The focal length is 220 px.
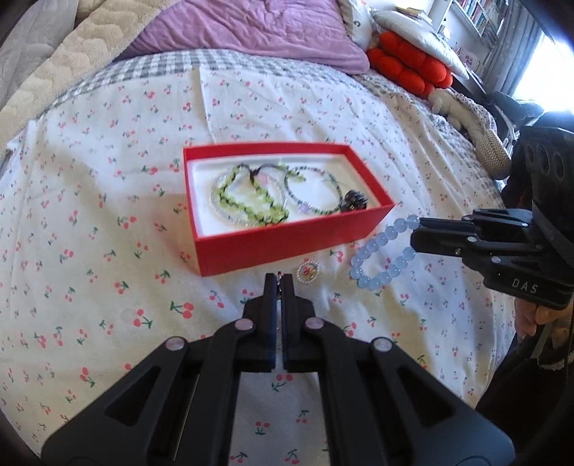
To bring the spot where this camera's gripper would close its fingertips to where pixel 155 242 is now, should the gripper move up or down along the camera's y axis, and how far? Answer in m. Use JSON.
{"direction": "up", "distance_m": 0.022}

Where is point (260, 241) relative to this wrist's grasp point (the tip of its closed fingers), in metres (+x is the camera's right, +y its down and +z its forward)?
(-0.011, -0.025, 0.019)

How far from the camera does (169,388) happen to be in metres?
0.044

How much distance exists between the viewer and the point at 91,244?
5.68 inches

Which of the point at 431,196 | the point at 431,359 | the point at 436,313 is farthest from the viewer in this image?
the point at 431,196

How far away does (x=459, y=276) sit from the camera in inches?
9.24

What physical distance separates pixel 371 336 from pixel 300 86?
404mm

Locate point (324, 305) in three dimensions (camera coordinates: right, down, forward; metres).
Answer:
(0.041, 0.069, 0.179)

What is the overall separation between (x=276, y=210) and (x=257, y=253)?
1.46 inches

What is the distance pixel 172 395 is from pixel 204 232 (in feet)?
0.371

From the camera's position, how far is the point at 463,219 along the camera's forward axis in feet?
0.428

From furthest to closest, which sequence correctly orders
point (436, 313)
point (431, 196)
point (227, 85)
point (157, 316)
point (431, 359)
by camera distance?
point (431, 196), point (227, 85), point (436, 313), point (431, 359), point (157, 316)

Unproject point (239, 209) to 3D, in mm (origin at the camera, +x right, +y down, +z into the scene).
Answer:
(-29, -13, 166)

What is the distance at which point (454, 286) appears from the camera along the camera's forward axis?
0.220 meters

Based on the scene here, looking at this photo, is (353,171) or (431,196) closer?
(353,171)

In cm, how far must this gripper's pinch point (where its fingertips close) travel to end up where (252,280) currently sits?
5.1

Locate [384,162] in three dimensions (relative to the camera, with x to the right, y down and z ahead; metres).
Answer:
(0.176, -0.105, 0.324)

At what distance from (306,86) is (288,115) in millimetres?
107

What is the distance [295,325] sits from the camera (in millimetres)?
80

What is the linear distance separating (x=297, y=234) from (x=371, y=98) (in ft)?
1.519

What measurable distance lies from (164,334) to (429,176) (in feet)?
1.519

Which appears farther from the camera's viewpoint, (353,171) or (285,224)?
(353,171)

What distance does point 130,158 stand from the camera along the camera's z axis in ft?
0.655

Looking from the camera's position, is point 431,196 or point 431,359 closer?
point 431,359

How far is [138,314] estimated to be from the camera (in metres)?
0.132

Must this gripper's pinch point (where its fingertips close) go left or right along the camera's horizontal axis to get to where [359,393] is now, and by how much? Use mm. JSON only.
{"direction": "right", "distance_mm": 22}

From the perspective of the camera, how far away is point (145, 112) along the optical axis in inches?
9.38
